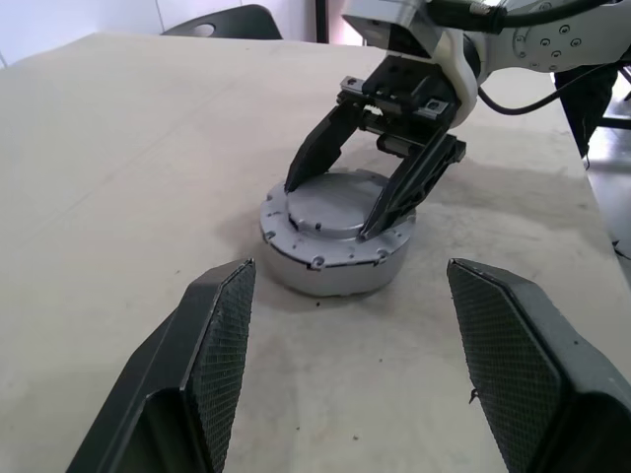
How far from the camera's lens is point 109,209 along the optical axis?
306 millimetres

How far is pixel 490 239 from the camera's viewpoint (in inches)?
10.74

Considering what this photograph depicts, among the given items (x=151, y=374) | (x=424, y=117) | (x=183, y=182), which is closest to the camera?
(x=151, y=374)

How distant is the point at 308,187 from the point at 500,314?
0.618 feet

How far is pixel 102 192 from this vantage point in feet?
1.06

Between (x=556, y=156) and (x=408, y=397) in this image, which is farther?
(x=556, y=156)

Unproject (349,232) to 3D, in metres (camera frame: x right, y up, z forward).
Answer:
(0.020, 0.003, 0.218)

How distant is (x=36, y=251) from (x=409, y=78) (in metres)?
0.28

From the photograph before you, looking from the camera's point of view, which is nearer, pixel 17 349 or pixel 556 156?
pixel 17 349

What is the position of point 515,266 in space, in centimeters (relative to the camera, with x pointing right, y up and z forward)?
(13.4, -1.9, 25.4)

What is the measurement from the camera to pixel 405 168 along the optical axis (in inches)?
8.70

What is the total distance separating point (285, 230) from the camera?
231 millimetres

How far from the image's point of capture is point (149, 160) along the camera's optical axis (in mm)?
360

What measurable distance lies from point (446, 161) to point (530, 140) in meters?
0.21

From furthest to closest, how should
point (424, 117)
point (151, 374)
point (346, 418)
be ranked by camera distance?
point (424, 117) > point (346, 418) > point (151, 374)

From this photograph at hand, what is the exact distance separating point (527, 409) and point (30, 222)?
34.8cm

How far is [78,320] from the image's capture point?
22.5 cm

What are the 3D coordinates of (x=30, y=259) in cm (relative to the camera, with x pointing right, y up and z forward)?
(-19.8, -1.5, 26.6)

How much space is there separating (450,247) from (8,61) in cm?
73.6

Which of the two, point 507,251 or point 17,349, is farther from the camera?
point 507,251

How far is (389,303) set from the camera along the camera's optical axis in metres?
0.23

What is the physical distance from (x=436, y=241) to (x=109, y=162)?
301 millimetres

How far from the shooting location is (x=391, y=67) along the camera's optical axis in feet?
0.78
